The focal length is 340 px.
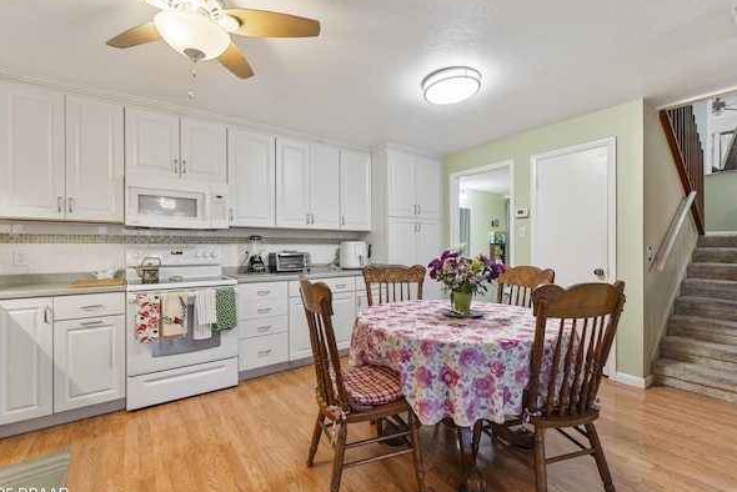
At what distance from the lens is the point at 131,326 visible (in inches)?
96.7

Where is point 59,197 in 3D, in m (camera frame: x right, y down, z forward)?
(-2.27, -0.35, 2.51)

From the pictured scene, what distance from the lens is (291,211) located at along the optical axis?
11.9 ft

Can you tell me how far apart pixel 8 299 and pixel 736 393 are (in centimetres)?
504

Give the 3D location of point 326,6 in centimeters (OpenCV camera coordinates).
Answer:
(-21, -121, 175)

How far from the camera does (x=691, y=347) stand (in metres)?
2.95

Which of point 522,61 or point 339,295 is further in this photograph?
point 339,295

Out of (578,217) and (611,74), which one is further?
(578,217)

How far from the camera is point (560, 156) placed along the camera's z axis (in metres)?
3.33

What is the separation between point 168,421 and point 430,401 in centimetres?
194

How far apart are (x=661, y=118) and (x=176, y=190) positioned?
13.9 feet

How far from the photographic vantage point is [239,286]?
2990 millimetres

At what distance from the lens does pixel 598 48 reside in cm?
210

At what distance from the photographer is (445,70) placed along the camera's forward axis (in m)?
2.32

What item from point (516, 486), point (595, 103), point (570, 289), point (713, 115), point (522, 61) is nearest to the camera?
point (570, 289)

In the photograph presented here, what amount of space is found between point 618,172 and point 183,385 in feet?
13.1

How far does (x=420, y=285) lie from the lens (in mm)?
2600

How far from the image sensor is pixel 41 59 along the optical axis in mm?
2195

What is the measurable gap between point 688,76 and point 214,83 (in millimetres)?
3421

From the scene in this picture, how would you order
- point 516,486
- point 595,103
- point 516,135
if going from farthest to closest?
point 516,135, point 595,103, point 516,486

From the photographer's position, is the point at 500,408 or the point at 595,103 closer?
the point at 500,408

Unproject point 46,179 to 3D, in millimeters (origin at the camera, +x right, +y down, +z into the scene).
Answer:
(-2318, -478, 2461)

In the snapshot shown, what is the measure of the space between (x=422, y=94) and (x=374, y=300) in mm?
2155
